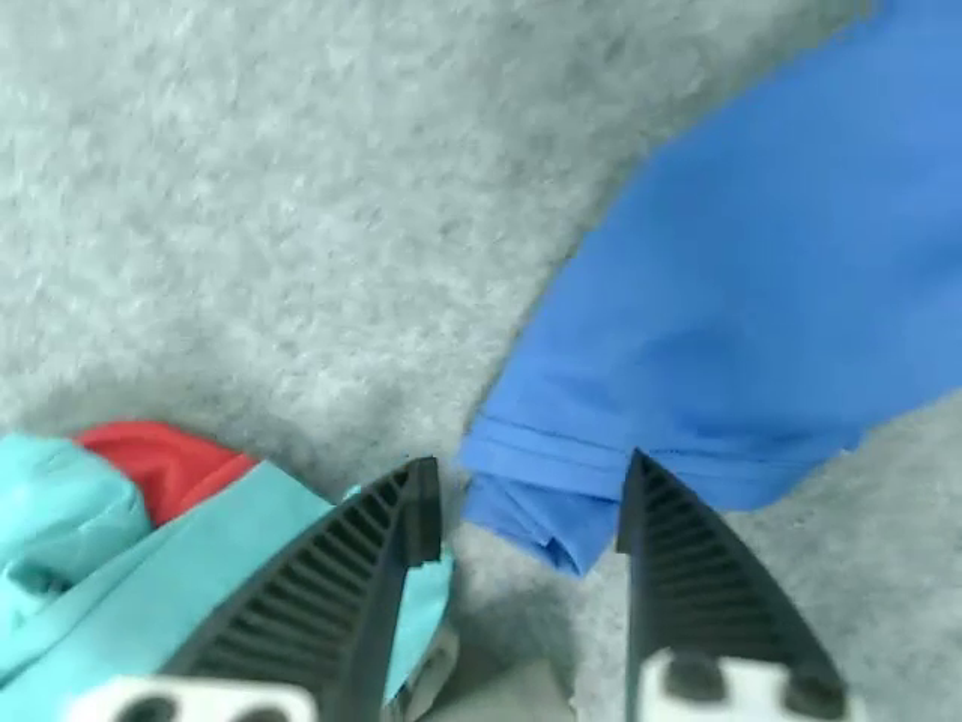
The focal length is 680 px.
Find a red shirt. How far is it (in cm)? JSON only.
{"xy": [160, 458], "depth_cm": 23.2}
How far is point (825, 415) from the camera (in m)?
0.219
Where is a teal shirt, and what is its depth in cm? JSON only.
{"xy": [166, 555], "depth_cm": 19.7}
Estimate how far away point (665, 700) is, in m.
0.073
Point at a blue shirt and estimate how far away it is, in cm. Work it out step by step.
Position in the image: (752, 315)
Edges: (649, 161), (837, 450)
Apparent size = √((837 − 649)² + (450 − 161)²) = 345 px
Real size ≈ 11.4 cm
Depth = focal length × real size ÷ apparent size = 680 × 11.4 ÷ 345 = 22.5 cm
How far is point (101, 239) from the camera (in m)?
0.252
